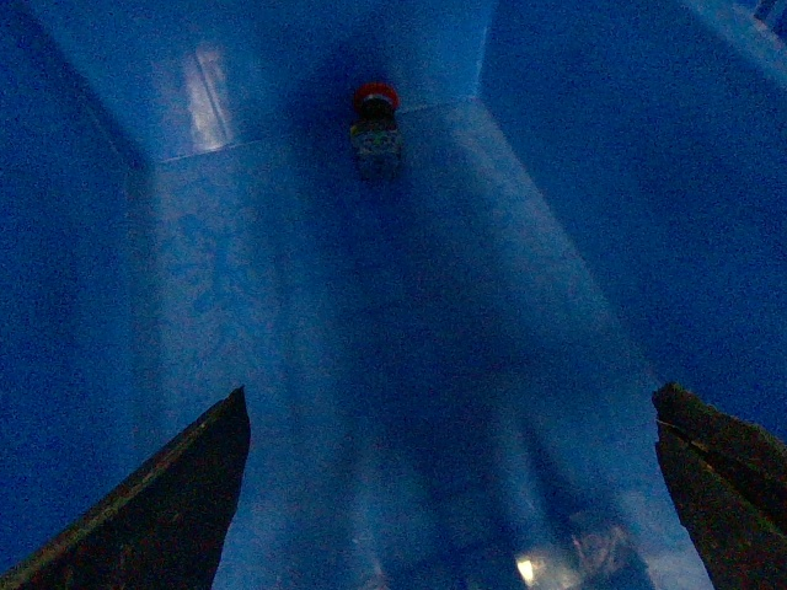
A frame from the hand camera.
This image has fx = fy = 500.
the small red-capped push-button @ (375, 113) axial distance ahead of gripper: 359 millimetres
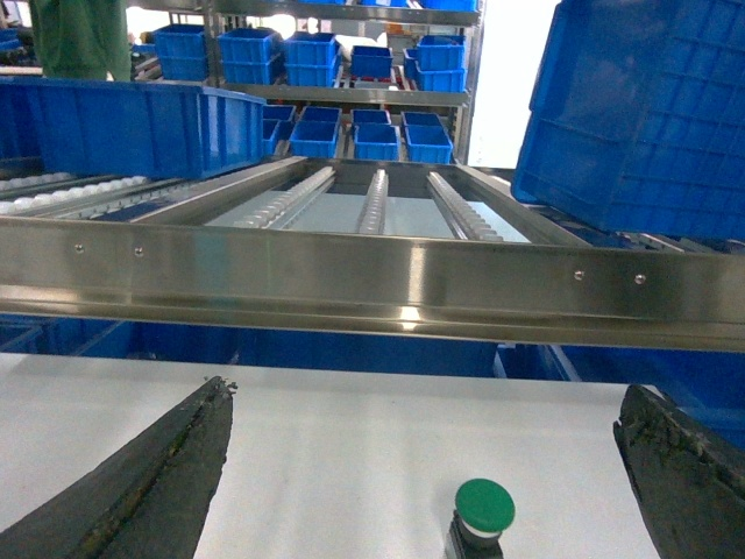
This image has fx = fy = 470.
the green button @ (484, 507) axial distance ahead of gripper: 113 millimetres
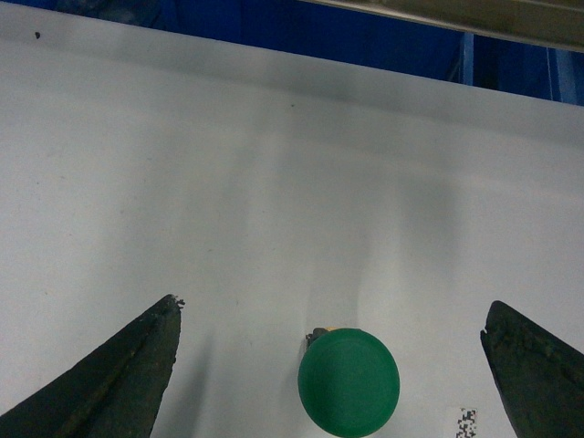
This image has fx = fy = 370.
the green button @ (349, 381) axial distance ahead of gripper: 12 millimetres
